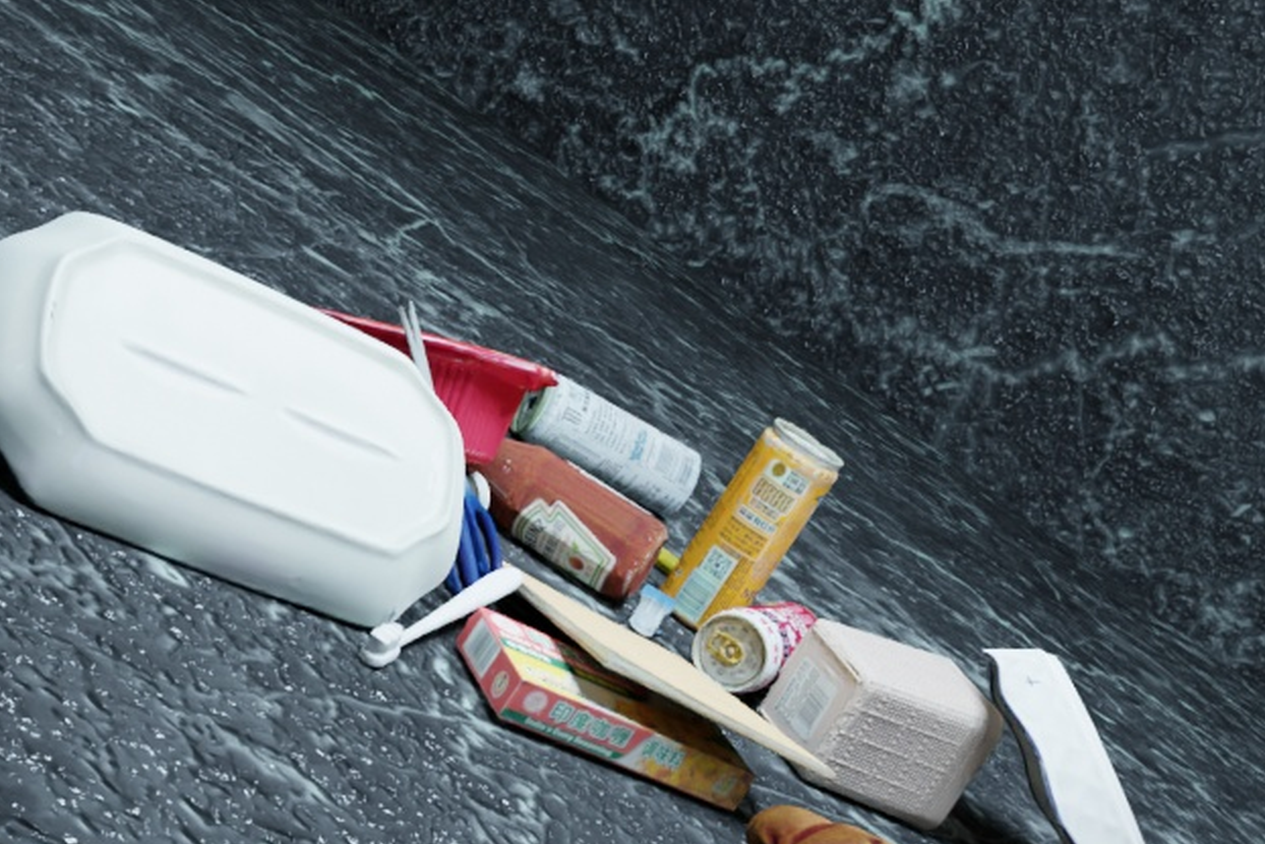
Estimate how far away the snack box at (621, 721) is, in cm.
96.9
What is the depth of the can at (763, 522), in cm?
125.4
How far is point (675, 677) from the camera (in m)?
1.028
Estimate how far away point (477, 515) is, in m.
0.988
